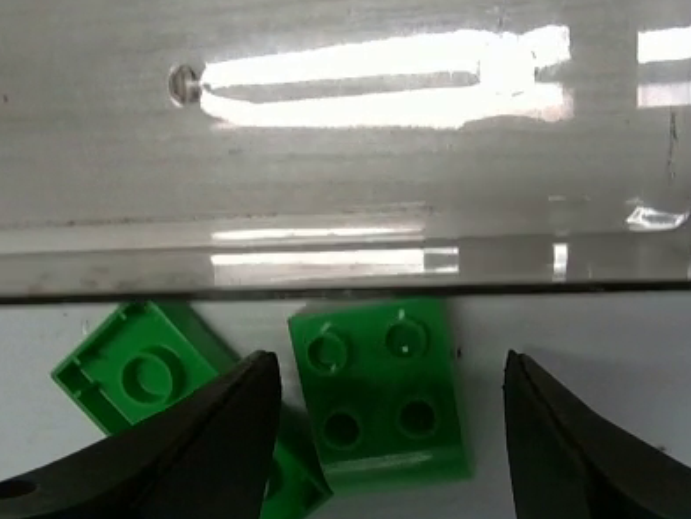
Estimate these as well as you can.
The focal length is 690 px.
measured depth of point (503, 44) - 14.8 centimetres
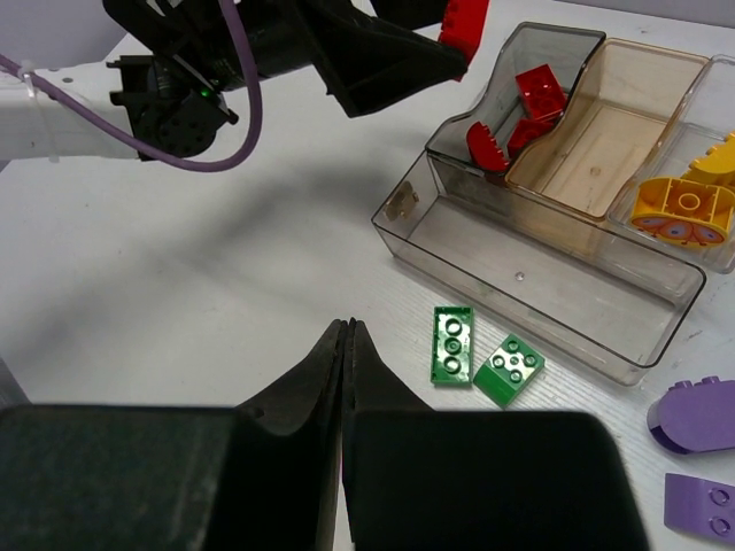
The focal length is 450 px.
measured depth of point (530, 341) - 35.8 centimetres
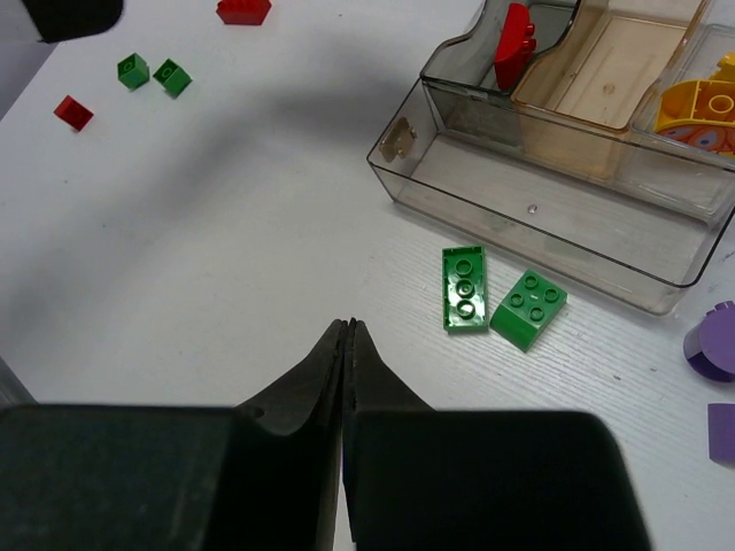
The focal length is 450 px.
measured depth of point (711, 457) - 26.0 centimetres
